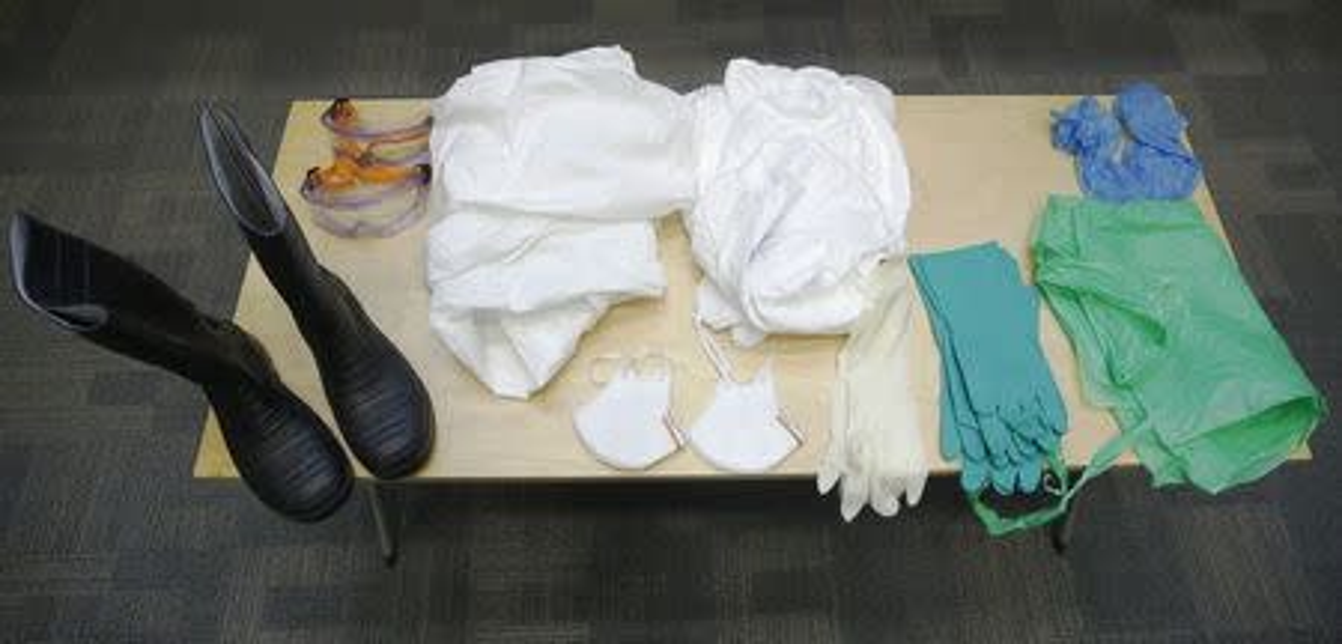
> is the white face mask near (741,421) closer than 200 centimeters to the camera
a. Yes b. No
a.
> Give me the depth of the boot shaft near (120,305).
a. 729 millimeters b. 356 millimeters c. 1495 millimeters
c.
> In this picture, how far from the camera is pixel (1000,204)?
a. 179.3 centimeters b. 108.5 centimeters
a.
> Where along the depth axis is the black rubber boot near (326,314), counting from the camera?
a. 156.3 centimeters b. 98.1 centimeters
a.
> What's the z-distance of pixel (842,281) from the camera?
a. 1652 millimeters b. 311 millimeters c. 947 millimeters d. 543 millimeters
a.
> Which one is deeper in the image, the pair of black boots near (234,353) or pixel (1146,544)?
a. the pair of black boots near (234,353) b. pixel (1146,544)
b.
